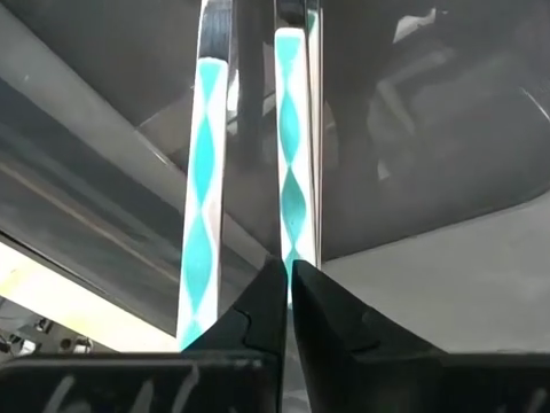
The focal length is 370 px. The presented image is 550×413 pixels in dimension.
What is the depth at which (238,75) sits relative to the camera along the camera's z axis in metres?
0.111

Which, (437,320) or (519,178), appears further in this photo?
(437,320)

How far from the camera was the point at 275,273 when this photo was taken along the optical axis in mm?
94

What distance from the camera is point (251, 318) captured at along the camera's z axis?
0.069 meters

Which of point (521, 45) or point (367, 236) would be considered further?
point (367, 236)

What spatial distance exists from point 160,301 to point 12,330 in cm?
232.1

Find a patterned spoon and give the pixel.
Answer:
[287,149]

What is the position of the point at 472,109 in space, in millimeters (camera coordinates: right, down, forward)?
(59, -29, 113)

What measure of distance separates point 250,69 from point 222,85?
0.026 metres

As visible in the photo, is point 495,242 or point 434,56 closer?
point 434,56

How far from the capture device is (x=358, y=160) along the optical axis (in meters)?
0.132

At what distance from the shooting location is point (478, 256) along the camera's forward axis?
163mm

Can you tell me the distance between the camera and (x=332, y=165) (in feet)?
0.442

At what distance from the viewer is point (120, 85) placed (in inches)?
4.68

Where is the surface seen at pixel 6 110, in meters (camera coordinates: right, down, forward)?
(-0.089, -0.032, 0.117)

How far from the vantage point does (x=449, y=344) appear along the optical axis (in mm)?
224

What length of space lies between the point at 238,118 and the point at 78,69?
0.054 metres

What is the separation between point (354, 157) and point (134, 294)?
0.134m
